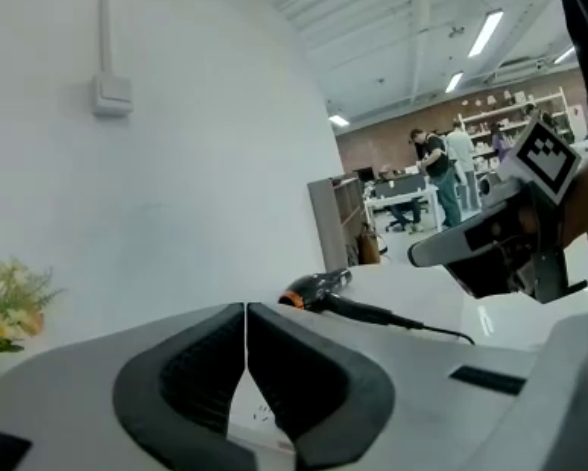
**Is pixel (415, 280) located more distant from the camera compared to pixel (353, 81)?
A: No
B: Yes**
A: No

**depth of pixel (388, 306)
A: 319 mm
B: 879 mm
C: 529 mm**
C: 529 mm

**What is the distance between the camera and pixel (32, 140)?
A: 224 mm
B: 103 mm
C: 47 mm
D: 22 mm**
A: 224 mm

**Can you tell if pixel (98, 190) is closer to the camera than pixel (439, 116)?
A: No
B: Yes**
B: Yes

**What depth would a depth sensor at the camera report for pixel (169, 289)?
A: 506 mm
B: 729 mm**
A: 506 mm

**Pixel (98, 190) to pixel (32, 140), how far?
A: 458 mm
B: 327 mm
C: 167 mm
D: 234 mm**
C: 167 mm

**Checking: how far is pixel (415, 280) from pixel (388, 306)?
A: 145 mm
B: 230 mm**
A: 145 mm

